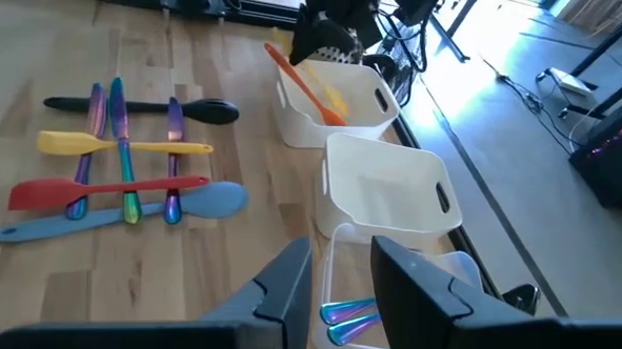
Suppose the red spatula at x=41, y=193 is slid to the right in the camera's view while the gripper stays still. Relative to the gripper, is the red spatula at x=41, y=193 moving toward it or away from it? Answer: toward it
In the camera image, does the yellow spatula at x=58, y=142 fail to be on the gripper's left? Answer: no
